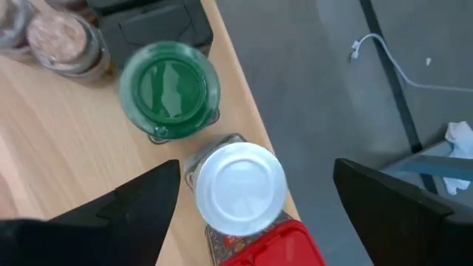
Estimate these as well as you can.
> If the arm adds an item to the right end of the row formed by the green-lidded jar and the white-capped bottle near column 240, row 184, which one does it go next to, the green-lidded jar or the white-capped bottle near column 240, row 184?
The white-capped bottle
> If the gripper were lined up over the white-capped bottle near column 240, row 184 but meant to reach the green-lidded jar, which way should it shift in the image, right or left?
Left
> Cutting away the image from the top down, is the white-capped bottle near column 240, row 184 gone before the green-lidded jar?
No
